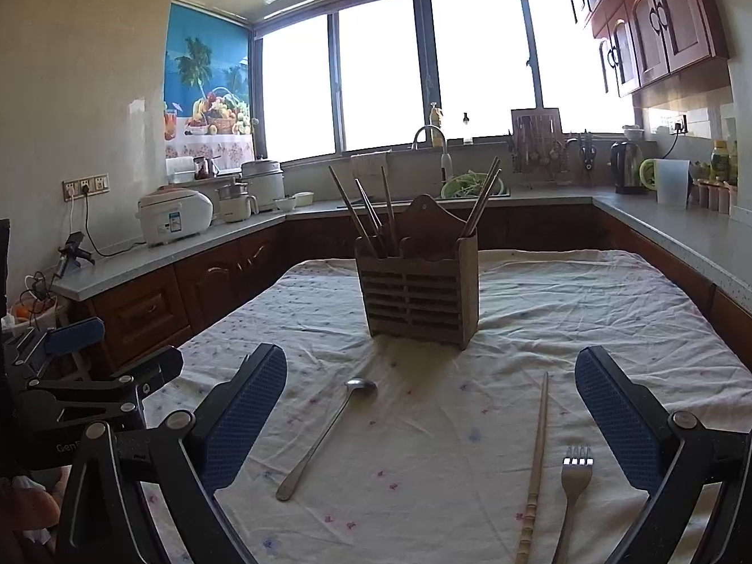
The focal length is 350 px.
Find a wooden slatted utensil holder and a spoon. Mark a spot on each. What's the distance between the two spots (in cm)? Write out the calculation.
Wooden slatted utensil holder: at (420, 293), depth ≈ 42.8 cm
Spoon: at (324, 436), depth ≈ 27.8 cm
Difference in the image plane ≈ 14.5 cm
Depth difference = 42.8 - 27.8 = 15.0 cm
Distance = √(difference in the image plane² + depth difference²) = √(14.5² + 15.0²) = 20.9 cm
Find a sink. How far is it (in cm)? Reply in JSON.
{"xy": [446, 162], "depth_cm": 182.6}
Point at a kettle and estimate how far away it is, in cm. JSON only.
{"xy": [625, 169], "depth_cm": 129.2}
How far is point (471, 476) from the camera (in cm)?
22.5
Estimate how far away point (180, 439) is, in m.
0.055
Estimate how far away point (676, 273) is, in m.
0.581
